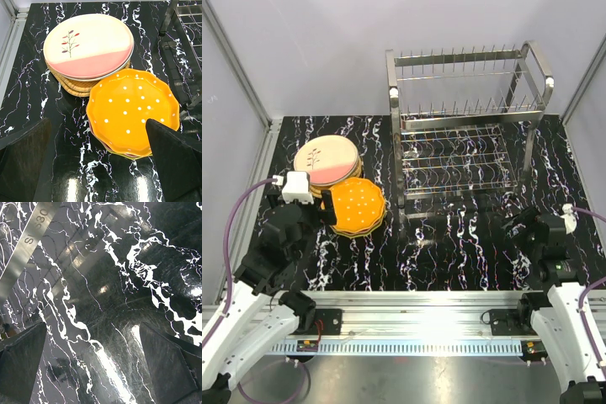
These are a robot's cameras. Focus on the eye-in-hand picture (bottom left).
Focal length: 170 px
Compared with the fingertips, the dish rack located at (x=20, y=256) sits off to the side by 10.7 cm to the left.
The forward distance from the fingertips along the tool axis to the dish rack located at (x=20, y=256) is 13.1 cm.
